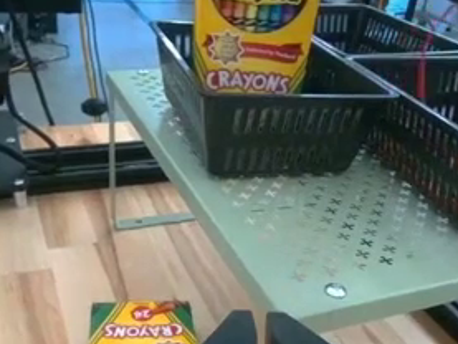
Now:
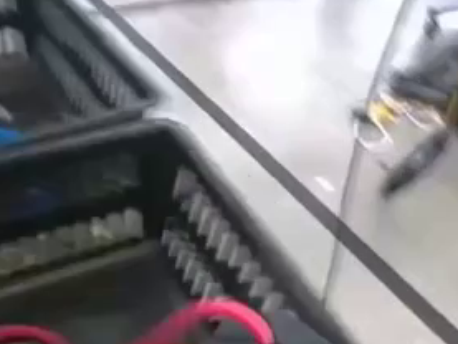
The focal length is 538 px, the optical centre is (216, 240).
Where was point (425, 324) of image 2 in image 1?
out of view
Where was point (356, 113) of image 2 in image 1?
out of view
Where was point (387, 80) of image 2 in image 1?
out of view
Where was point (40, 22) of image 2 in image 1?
[364, 44]
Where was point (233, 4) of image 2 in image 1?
hidden
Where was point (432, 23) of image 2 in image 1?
out of view
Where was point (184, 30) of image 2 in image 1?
hidden
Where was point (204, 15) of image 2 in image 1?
hidden
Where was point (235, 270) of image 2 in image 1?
out of view
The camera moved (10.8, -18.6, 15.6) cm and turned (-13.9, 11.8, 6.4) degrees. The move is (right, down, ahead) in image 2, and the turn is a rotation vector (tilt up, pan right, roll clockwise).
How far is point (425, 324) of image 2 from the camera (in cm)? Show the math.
In image 1: out of view, so can't triangulate
Depth ≈ 151.2 cm
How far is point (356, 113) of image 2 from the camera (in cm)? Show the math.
In image 1: out of view, so can't triangulate
Depth ≈ 227.3 cm
